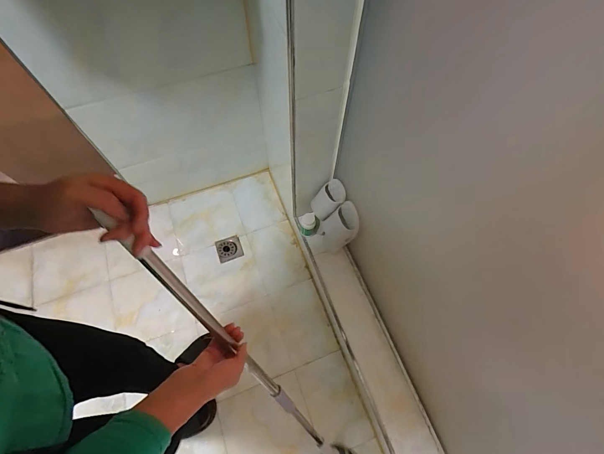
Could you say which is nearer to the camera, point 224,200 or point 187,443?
point 187,443

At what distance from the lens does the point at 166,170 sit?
1.288m

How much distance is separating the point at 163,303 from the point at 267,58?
969 millimetres

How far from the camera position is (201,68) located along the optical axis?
0.950 m

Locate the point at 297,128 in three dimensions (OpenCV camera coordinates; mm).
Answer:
(-14, -308, 952)

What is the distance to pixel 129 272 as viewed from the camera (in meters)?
1.215

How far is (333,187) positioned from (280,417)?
2.666ft

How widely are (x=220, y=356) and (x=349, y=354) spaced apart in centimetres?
70.7

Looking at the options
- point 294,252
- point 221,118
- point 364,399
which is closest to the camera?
point 364,399

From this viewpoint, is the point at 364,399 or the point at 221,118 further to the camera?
the point at 221,118

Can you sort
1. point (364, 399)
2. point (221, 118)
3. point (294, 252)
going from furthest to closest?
point (294, 252), point (221, 118), point (364, 399)

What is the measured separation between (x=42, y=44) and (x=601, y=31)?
114.7 cm

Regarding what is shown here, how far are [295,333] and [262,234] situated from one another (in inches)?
17.30

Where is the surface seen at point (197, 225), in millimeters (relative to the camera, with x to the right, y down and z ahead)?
(-468, -7, 1359)

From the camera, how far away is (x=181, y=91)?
1024 mm

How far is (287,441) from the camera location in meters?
1.021

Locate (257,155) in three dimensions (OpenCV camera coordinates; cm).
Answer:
(-18.7, -30.0, 128.1)

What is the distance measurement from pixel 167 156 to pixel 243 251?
49.8 centimetres

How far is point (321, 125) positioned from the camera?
904 millimetres

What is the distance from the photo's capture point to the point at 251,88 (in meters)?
1.024

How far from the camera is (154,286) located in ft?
3.974

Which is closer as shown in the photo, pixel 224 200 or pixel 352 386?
pixel 352 386

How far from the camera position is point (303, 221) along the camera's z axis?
3.867 feet
